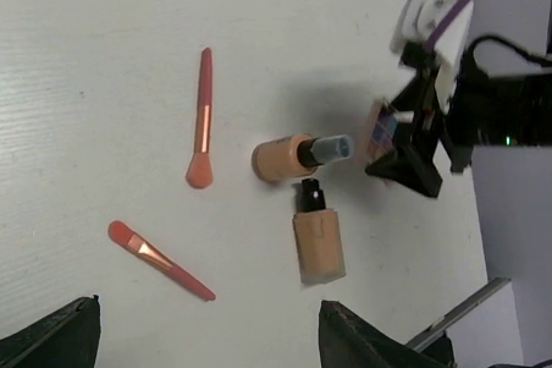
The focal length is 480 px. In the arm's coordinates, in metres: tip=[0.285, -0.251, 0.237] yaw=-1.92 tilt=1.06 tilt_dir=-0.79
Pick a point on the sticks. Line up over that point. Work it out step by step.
Sticks: at (160, 259)
Where the gripper would land: (21, 286)
Error right in the image ≈ 0.103 m
Error up in the image ≈ 0.019 m
Image right, in the arm's axes = (cos(yaw), sin(yaw)) = (cos(-1.92), sin(-1.92)) = (-0.342, -0.940)
Image up, in the arm's axes = (-sin(yaw), cos(yaw)) = (0.940, -0.342)
Move = error right × image right + error up × image up = 0.103 × (-0.342, -0.940) + 0.019 × (0.940, -0.342) = (-0.017, -0.103) m
Goal = tip + move = (0.285, -0.251) + (-0.017, -0.103) = (0.268, -0.354) m
Distance to move = √((-0.017)² + (-0.103)²) = 0.104 m
Already lined up (within 0.02 m)? 0.104 ≥ 0.02, so no
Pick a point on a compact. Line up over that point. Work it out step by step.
Compact: at (380, 131)
Where the gripper would land: (21, 286)
Error right in the image ≈ 0.357 m
Error up in the image ≈ 0.160 m
Image right, in the arm's axes = (cos(yaw), sin(yaw)) = (cos(-1.92), sin(-1.92)) = (-0.342, -0.940)
Image up, in the arm's axes = (-sin(yaw), cos(yaw)) = (0.940, -0.342)
Move = error right × image right + error up × image up = 0.357 × (-0.342, -0.940) + 0.160 × (0.940, -0.342) = (0.028, -0.390) m
Goal = tip + move = (0.285, -0.251) + (0.028, -0.390) = (0.313, -0.641) m
Distance to move = √(0.028² + (-0.390)²) = 0.391 m
Already lined up (within 0.02 m)? 0.391 ≥ 0.02, so no
